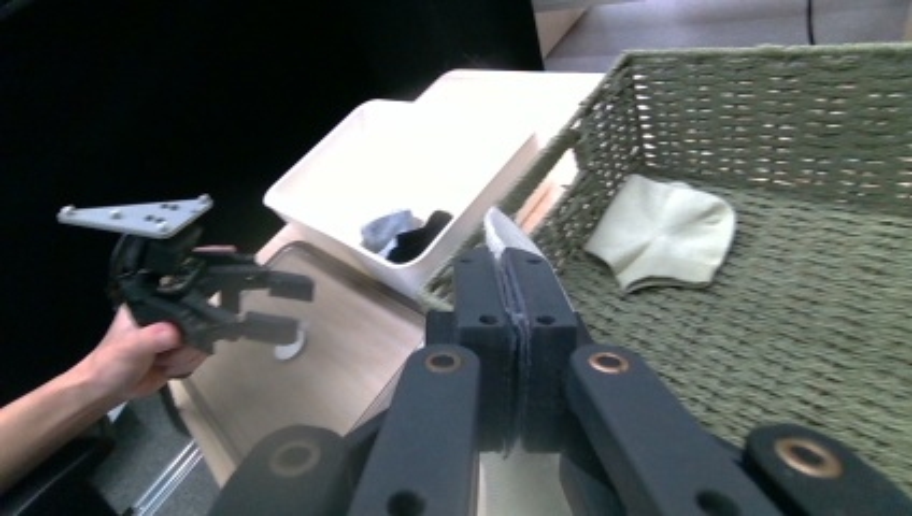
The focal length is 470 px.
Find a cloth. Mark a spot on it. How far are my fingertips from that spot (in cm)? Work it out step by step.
Where the fingertips would meet: pixel (491, 283), depth: about 11.2 cm
Cloth: pixel (663, 235), depth: about 35.5 cm
Ahead = object depth - fingertip depth = 35.5 - 11.2 = 24.3 cm
Right of the fingertips: about 15.0 cm
Down from the fingertips: about -2.3 cm
Total distance = sqrt(ahead^2 + right^2 + down^2) = sqrt(24.3^2 + 15.0^2 + (-2.3)^2) = 28.6 cm
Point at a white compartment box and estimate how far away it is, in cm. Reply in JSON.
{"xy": [420, 158], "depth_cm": 57.9}
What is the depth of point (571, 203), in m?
0.366
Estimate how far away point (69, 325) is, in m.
1.122
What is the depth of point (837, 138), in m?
0.307
